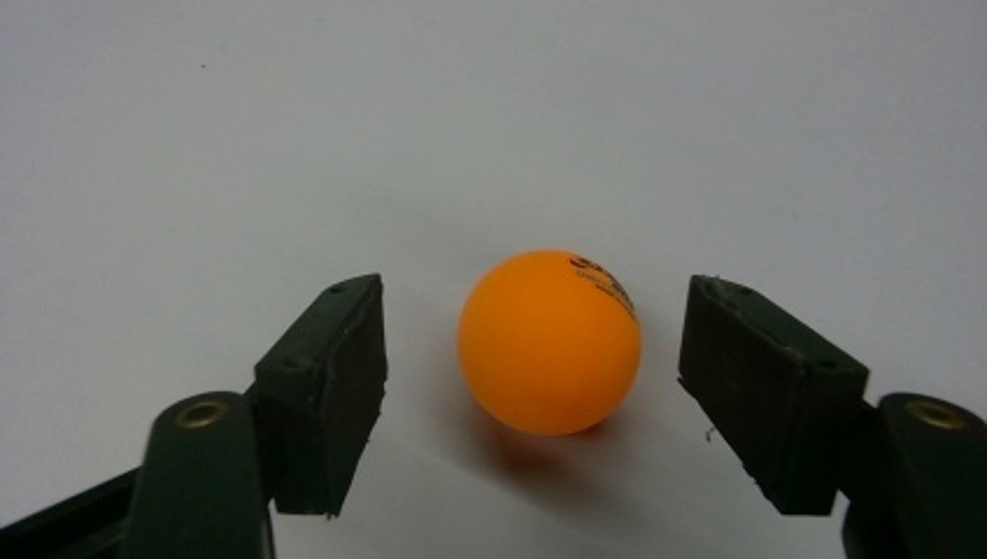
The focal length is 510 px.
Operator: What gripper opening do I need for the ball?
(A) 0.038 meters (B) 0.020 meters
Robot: A
